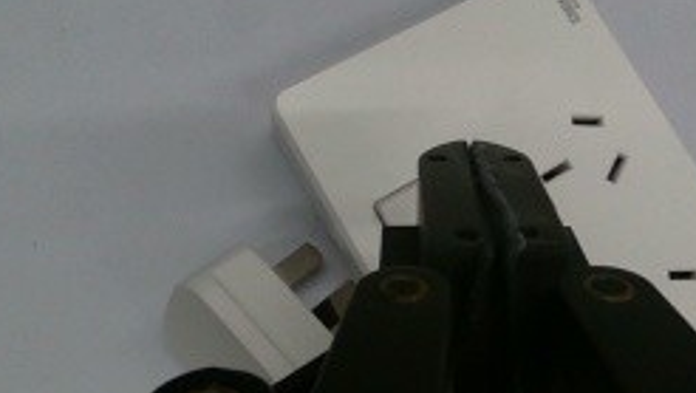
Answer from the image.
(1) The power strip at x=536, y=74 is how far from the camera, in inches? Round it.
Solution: 6 in from the camera.
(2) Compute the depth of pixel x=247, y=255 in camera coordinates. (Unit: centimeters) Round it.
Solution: Pixel x=247, y=255 sits about 13 cm away.
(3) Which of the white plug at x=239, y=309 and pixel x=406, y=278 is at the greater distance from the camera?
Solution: the white plug at x=239, y=309
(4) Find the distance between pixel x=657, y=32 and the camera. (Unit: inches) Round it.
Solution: The camera is 7 in from pixel x=657, y=32.
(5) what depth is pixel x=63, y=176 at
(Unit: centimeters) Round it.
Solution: I'd estimate 16 cm.
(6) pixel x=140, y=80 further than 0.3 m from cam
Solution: no
